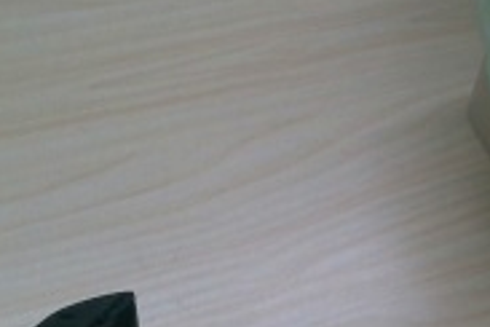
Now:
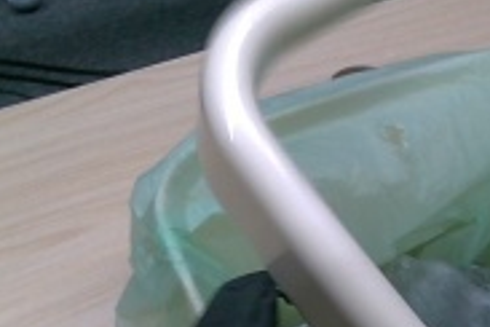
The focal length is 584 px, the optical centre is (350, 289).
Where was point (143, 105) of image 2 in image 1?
out of view
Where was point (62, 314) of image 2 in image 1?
[309, 28]
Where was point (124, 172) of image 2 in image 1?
out of view
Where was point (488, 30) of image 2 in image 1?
out of view
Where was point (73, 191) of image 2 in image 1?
out of view
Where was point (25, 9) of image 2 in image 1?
out of view
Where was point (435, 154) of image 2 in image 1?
out of view
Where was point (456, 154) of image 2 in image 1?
out of view
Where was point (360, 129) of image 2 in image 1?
out of view
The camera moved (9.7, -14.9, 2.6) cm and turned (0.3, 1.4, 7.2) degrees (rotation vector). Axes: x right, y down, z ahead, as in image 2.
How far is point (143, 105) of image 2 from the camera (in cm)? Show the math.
Same point in image 1: out of view, so can't triangulate
Estimated depth: about 37.6 cm
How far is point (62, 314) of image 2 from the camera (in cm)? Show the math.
Same point in image 1: (309, 28)
Lens distortion: small
With the camera's turn undone = (309, 28) rotated by (-0.3, -1.4, -7.2) degrees = (263, 39)
Parallax in y = 39 - 314 = -275 px
Pixels from centre = 39 - 289 = -250 px
Depth = (focal length * move down - pixels from centre * move ahead) / parallax = (584 * (-14.9) - (-250) * 2.6) / (-275) = (-8701.6 - (-650)) / (-275) = -8051.6 / (-275) = 29.3 cm
